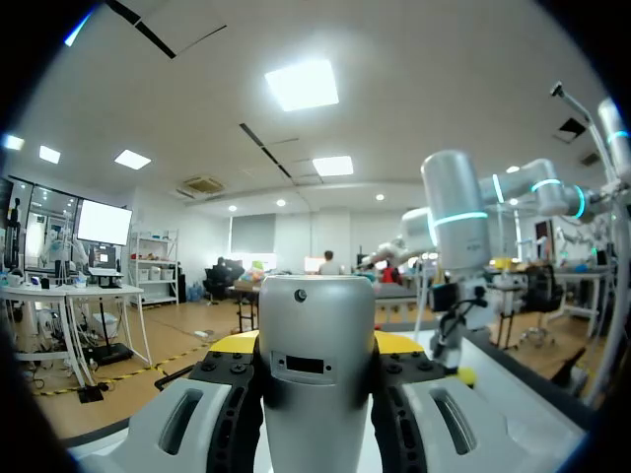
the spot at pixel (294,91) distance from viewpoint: 158 cm
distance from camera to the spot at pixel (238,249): 546 cm
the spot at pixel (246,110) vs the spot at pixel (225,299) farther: the spot at pixel (225,299)
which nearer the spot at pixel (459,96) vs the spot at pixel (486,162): the spot at pixel (459,96)
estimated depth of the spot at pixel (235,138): 237 cm
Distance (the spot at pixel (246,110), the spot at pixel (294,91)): 63 cm
